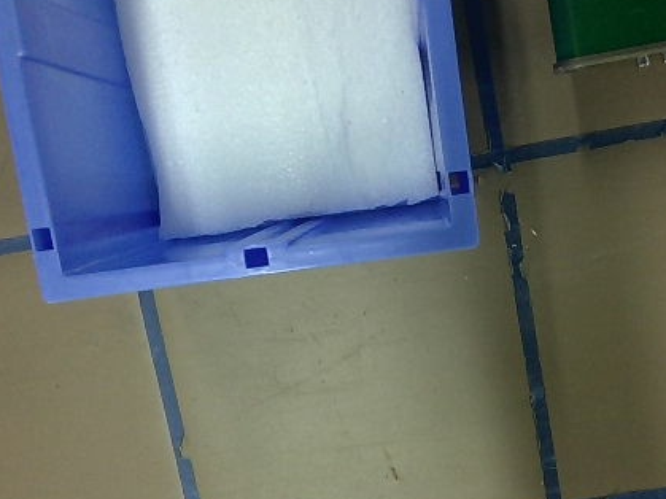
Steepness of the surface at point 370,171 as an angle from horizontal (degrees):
1
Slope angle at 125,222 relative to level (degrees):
87
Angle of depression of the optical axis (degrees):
81
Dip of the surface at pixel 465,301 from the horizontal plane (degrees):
0
